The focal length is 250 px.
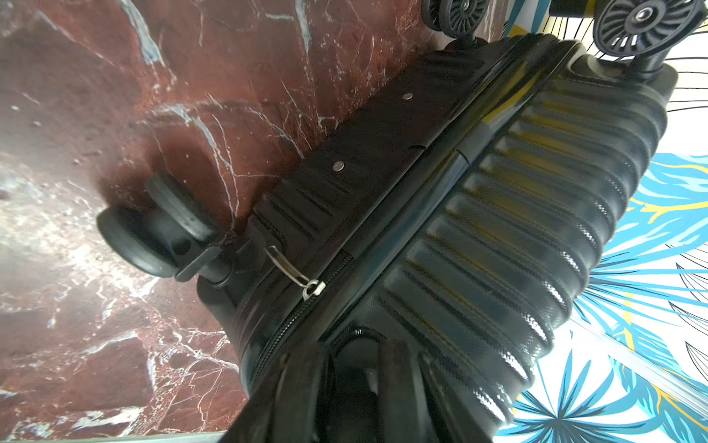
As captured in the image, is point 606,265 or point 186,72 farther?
point 606,265

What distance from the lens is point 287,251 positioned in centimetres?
17.4

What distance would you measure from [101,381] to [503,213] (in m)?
0.33

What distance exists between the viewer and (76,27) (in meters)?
0.12

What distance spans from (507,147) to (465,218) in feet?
0.22

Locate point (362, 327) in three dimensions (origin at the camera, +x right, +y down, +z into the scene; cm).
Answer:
(0.5, 5.5, 13.6)

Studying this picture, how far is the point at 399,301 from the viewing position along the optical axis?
13.9 centimetres

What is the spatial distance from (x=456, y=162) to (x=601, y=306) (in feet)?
2.67

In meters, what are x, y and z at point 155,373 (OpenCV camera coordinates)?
(-0.193, 0.139, 0.240)

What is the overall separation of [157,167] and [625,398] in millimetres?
1071

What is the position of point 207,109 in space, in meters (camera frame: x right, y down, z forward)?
(-0.100, -0.071, 0.170)

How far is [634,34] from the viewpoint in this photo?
19.0cm

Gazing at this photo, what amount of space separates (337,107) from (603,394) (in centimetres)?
95.7

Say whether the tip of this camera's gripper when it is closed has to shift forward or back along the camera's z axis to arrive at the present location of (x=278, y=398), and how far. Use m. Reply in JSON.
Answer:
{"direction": "back", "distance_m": 0.025}

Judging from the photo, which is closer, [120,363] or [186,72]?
[186,72]

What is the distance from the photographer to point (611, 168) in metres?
0.16

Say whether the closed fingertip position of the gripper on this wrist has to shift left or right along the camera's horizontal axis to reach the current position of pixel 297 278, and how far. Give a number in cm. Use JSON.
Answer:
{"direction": "left", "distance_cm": 3.6}

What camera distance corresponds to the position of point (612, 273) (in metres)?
0.59

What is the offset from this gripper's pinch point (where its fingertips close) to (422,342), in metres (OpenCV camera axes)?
(0.035, 0.008, 0.031)

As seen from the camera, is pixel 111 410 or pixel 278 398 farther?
pixel 111 410

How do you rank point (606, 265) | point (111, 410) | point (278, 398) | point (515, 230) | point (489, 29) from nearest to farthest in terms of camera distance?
point (278, 398) → point (515, 230) → point (111, 410) → point (489, 29) → point (606, 265)

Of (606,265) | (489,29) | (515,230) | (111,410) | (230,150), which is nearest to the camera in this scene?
(515,230)

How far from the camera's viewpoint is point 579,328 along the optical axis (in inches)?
29.20

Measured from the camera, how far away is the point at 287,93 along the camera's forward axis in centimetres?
20.3

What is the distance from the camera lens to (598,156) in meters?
0.16

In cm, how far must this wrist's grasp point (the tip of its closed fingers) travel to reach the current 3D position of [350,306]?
4.5

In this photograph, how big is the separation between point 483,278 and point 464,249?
18mm
